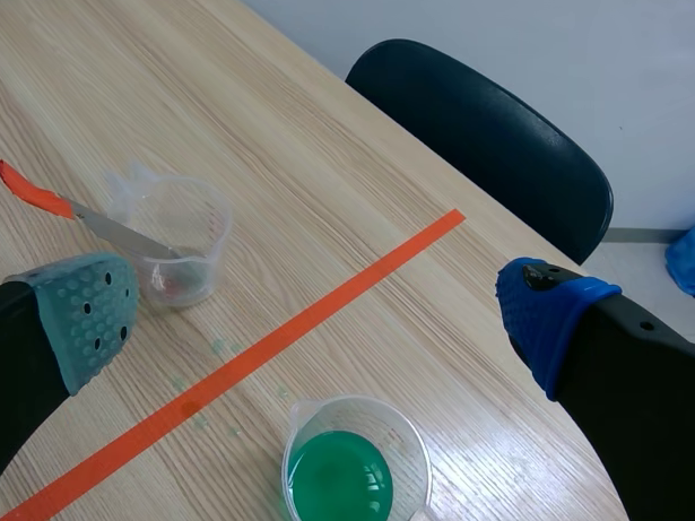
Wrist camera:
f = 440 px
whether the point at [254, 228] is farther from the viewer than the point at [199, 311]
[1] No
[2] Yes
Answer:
[2] Yes
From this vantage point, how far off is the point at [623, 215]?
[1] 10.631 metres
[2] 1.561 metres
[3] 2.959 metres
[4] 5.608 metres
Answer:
[2] 1.561 metres
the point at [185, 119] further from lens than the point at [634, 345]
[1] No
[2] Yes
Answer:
[2] Yes
